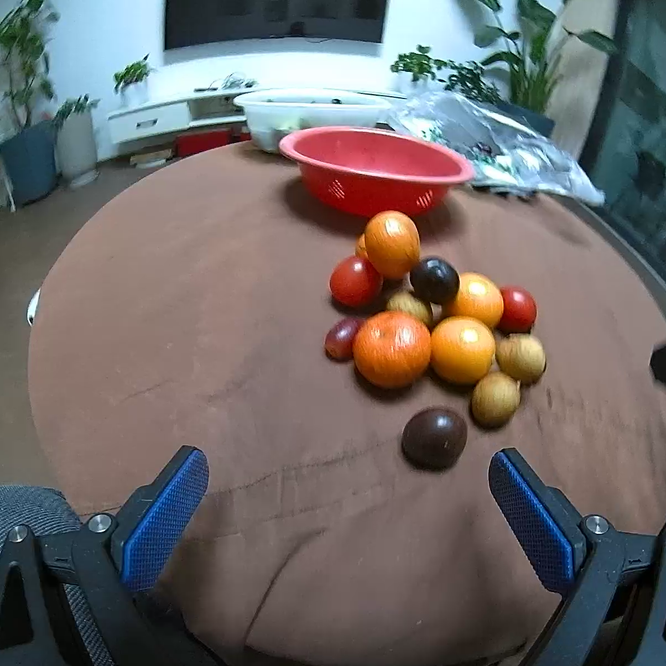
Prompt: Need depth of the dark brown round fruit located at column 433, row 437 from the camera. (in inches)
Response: About 5 in.

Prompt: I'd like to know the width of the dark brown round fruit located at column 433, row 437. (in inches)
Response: That'd be about 1 in.

